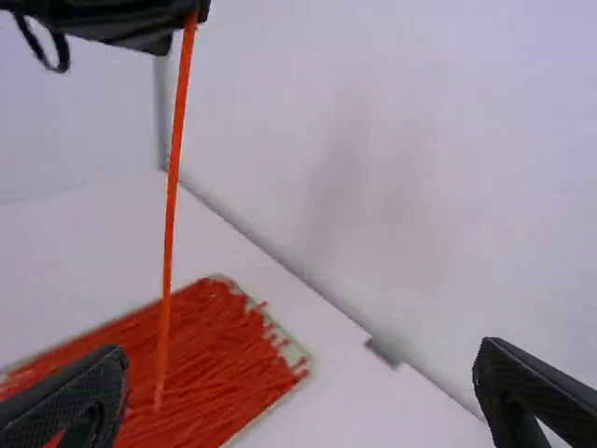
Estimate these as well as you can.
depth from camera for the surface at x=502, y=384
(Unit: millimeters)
83 millimeters from the camera.
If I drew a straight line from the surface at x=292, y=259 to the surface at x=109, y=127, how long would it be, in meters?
Somewhere around 0.522 meters.
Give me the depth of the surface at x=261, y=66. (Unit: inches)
Approximately 25.8 inches.
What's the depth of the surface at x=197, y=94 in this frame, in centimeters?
Looks like 81.1 centimeters.
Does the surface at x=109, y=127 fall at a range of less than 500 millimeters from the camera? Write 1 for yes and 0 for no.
0
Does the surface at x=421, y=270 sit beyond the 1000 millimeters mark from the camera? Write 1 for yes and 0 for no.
0
